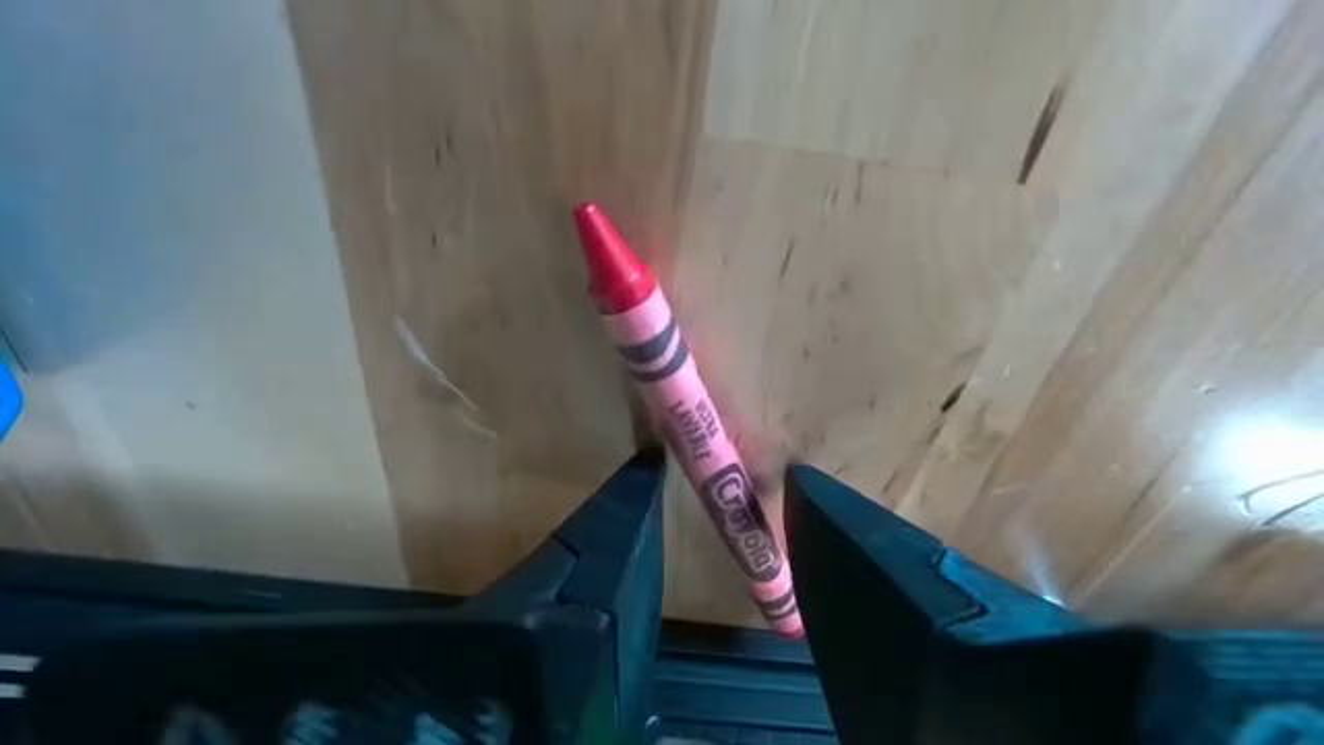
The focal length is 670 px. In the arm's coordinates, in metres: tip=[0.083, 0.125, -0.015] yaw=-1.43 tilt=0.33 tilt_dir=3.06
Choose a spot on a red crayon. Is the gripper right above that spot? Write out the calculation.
Red crayon: pixel (673, 394)
Where the gripper would land: (739, 488)
Error right in the picture ≈ -0.010 m
Error up in the picture ≈ 0.023 m
Picture right, in the arm's axes = (cos(yaw), sin(yaw)) = (cos(-1.43), sin(-1.43)) = (0.140, -0.990)
Picture up, in the arm's axes = (-sin(yaw), cos(yaw)) = (0.990, 0.140)
Move = error right · picture right + error up · picture up = -0.010 · (0.140, -0.990) + 0.023 · (0.990, 0.140) = (0.021, 0.013) m
Target = tip + move = (0.083, 0.125) + (0.021, 0.013) = (0.104, 0.138) m
Length of the move = √(0.021² + 0.013²) = 0.025 m
Lined up (within 0.02 m)? 0.025 ≥ 0.02, so no
